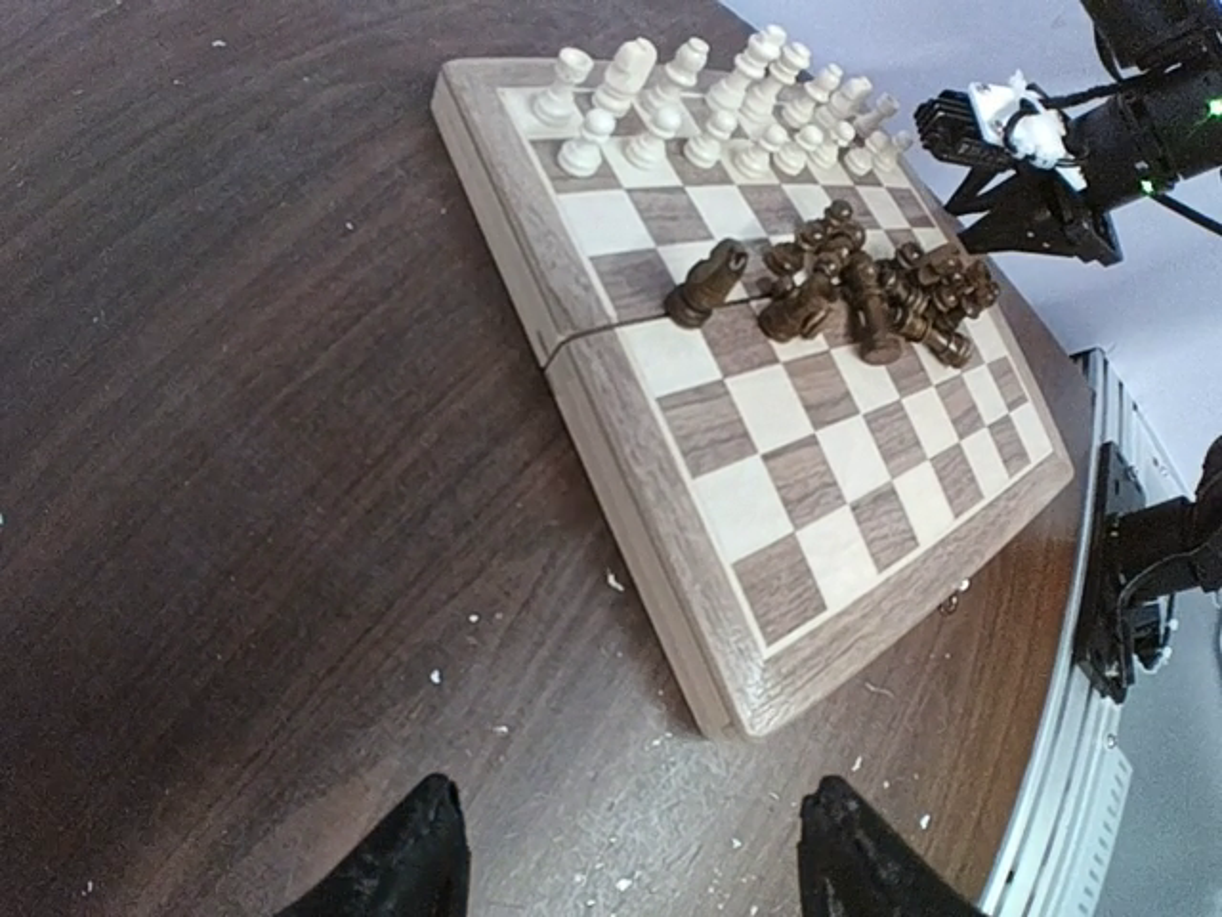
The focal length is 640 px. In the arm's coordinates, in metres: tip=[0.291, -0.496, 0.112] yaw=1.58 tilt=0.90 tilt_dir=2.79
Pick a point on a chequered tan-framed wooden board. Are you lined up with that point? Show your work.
Chequered tan-framed wooden board: at (799, 495)
Where the gripper would land if lowered vertically: (500, 770)
Gap right in the image: about 0.095 m
Gap up in the image: about 0.094 m
Image right, in the arm's axes = (cos(yaw), sin(yaw)) = (cos(1.58), sin(1.58)) = (-0.009, 1.000)
Image up, in the arm's axes = (-sin(yaw), cos(yaw)) = (-1.000, -0.009)
Move = gap right * image right + gap up * image up = 0.095 * (-0.009, 1.000) + 0.094 * (-1.000, -0.009) = (-0.095, 0.094) m
New position = tip + move = (0.291, -0.496) + (-0.095, 0.094) = (0.196, -0.402) m
Distance to move = sqrt((-0.095)^2 + 0.094^2) = 0.134 m
Lined up (within 0.02 m)? 0.134 >= 0.02, so no
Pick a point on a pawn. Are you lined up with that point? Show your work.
Pawn: at (646, 148)
Where the gripper would land if lowered vertically: (500, 770)
Gap right in the image: about 0.029 m
Gap up in the image: about 0.232 m
Image right, in the arm's axes = (cos(yaw), sin(yaw)) = (cos(1.58), sin(1.58)) = (-0.009, 1.000)
Image up, in the arm's axes = (-sin(yaw), cos(yaw)) = (-1.000, -0.009)
Move = gap right * image right + gap up * image up = 0.029 * (-0.009, 1.000) + 0.232 * (-1.000, -0.009) = (-0.232, 0.027) m
New position = tip + move = (0.291, -0.496) + (-0.232, 0.027) = (0.059, -0.469) m
Distance to move = sqrt((-0.232)^2 + 0.027^2) = 0.234 m
Lined up (within 0.02 m)? 0.234 >= 0.02, so no
